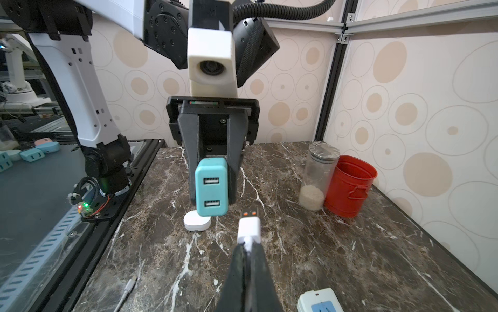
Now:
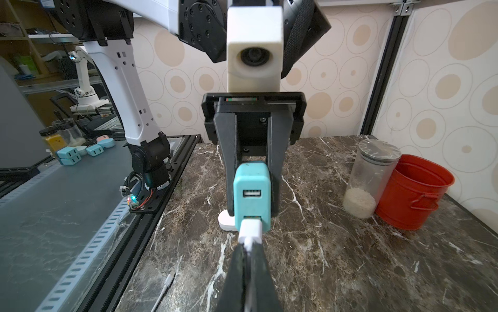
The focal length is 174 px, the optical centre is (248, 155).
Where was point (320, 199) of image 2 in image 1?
[280, 196]
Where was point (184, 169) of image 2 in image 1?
[146, 173]
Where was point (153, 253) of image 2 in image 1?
[111, 261]
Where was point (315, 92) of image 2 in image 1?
[276, 102]
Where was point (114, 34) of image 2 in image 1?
[69, 28]
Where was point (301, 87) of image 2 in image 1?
[263, 96]
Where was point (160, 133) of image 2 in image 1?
[120, 135]
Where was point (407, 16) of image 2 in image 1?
[345, 45]
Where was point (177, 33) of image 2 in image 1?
[141, 38]
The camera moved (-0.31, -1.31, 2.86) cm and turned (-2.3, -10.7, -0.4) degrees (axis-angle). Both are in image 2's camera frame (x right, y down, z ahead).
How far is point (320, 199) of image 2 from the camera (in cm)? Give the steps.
In image 1: (280, 196)
Lens distortion: small
Corrected for the turn = (280, 196) rotated by (2.3, 10.7, 0.4) degrees = (314, 191)
Parallax in y = 191 - 199 = -8 px, too small to triangulate
Depth ~ 44.3 cm
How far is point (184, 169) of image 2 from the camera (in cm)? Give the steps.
In image 1: (146, 173)
Lens distortion: small
Corrected for the turn = (146, 173) rotated by (2.3, 10.7, 0.4) degrees = (186, 164)
Parallax in y = 164 - 169 = -5 px, too small to triangulate
Depth ~ 58.1 cm
